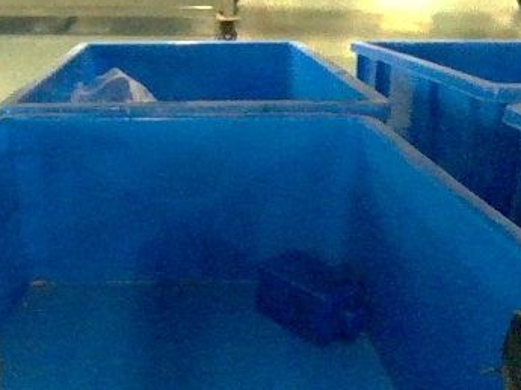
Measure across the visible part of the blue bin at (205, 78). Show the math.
Actual size ≈ 34.4 cm
Edge pixels: (46, 77), (357, 80)
Size in pixels = √((357 - 46)² + (80 - 77)²) = 311 px
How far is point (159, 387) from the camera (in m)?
0.434
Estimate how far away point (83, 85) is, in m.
0.827
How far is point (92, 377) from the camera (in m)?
0.444
